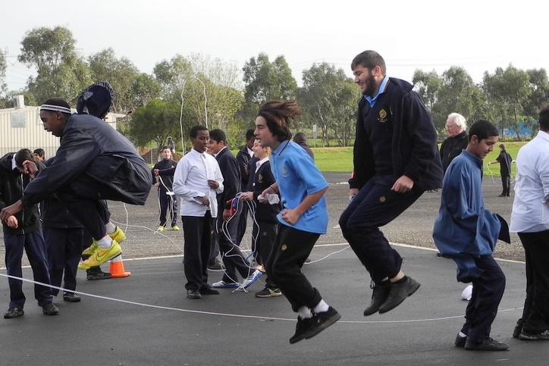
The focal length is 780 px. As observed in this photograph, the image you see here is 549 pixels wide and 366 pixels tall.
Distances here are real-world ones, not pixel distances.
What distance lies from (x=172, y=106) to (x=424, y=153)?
68.5m

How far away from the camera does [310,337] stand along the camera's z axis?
6211 millimetres

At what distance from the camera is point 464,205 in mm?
6715

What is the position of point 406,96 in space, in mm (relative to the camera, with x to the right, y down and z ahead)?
(1038, -678, 6098)

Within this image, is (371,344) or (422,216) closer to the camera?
(371,344)

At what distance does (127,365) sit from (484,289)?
124 inches

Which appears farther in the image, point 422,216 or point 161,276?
point 422,216

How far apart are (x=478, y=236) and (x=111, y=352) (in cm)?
344

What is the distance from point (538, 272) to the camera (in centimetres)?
718

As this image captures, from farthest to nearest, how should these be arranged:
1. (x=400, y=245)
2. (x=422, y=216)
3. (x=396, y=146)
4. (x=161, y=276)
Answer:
(x=422, y=216), (x=400, y=245), (x=161, y=276), (x=396, y=146)

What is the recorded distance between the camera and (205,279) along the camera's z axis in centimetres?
1030

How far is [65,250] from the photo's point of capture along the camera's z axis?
1017 centimetres

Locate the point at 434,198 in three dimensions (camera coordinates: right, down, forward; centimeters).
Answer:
(565, 56, 2741)

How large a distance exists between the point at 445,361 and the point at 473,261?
939mm

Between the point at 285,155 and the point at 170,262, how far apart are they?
7.06 m

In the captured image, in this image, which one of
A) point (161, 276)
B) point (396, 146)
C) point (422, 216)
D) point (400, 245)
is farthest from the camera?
point (422, 216)

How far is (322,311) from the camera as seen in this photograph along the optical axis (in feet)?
20.7

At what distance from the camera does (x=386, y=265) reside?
6.32 meters

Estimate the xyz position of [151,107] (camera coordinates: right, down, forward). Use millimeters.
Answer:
(-11557, -7041, 72938)

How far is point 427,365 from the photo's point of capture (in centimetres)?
632

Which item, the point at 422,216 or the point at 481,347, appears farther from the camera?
the point at 422,216

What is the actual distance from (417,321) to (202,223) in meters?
3.33

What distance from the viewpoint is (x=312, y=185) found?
6.21 m
